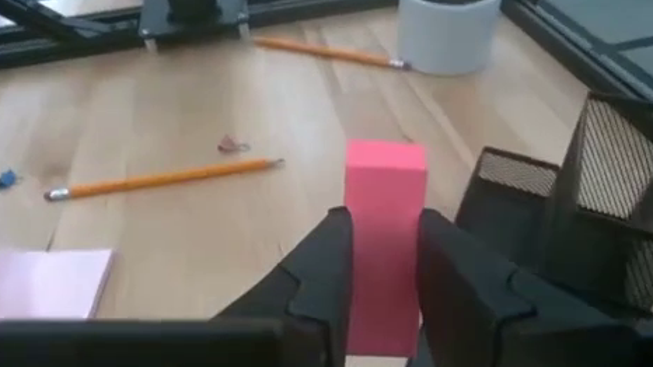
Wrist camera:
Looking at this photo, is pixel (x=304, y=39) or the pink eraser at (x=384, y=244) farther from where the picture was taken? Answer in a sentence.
Of pixel (x=304, y=39) and the pink eraser at (x=384, y=244), the one with the larger depth is pixel (x=304, y=39).

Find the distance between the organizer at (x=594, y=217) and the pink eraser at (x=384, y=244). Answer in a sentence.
The distance of the organizer at (x=594, y=217) from the pink eraser at (x=384, y=244) is about 15 centimetres.

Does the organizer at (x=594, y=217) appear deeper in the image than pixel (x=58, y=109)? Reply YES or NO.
NO

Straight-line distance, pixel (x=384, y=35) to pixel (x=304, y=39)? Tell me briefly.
The straight-line distance between pixel (x=384, y=35) and pixel (x=304, y=39) is 9 centimetres.

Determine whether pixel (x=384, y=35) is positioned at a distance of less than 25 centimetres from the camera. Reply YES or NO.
NO

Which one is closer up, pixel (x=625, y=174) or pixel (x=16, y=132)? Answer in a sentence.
Comparing pixel (x=625, y=174) and pixel (x=16, y=132), the smaller distance from the camera belongs to pixel (x=625, y=174).

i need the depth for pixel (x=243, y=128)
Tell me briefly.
The photo places pixel (x=243, y=128) at a depth of 41 centimetres.

